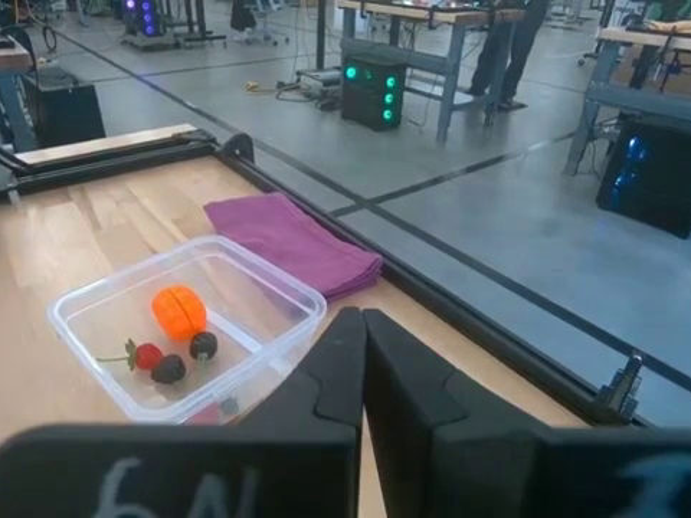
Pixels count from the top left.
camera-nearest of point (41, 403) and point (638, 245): point (41, 403)
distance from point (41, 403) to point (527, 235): 2.34 m
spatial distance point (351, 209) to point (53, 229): 1.99 m
